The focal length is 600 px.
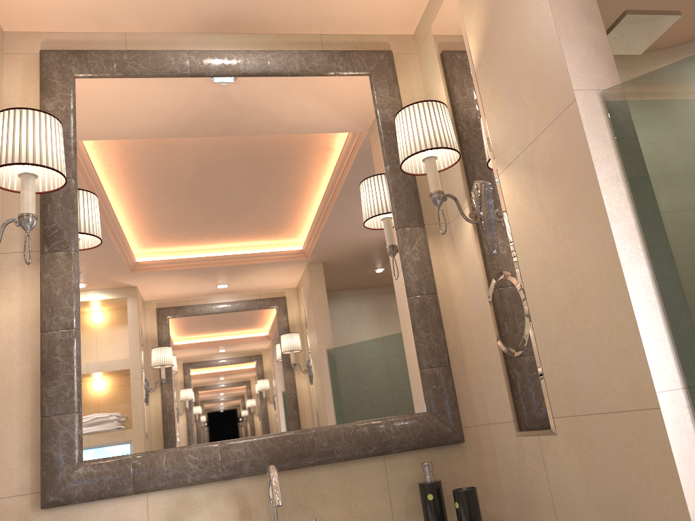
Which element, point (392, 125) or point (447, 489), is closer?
point (447, 489)

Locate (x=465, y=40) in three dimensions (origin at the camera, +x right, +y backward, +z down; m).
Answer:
(0.34, -1.75, -0.64)

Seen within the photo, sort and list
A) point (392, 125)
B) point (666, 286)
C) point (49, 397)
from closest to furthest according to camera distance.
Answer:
point (49, 397) < point (392, 125) < point (666, 286)

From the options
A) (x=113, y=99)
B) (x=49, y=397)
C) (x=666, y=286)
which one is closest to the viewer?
(x=49, y=397)

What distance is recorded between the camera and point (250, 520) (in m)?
1.59

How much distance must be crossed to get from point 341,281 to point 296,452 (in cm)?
51

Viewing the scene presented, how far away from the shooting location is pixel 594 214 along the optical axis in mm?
1237

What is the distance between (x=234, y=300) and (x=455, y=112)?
88cm

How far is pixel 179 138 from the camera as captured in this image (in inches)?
72.6

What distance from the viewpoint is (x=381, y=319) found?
1800 mm

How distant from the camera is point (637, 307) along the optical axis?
3.77 ft

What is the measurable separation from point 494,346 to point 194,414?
86 centimetres

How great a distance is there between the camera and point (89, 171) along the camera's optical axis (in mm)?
1759

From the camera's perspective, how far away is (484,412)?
70.8 inches

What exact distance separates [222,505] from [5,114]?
1.12 m

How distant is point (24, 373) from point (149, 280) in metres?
0.40

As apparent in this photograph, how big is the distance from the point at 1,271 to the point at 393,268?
111 cm

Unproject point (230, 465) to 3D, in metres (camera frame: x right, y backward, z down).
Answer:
(-0.31, -1.58, 0.54)

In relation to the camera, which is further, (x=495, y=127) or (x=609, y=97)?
(x=609, y=97)

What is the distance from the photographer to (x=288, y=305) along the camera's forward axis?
1758 millimetres

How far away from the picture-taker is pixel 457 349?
6.04 ft

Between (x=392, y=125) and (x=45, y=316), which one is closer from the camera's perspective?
(x=45, y=316)

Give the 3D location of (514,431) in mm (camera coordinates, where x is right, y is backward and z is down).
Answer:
(457, -1650, 468)
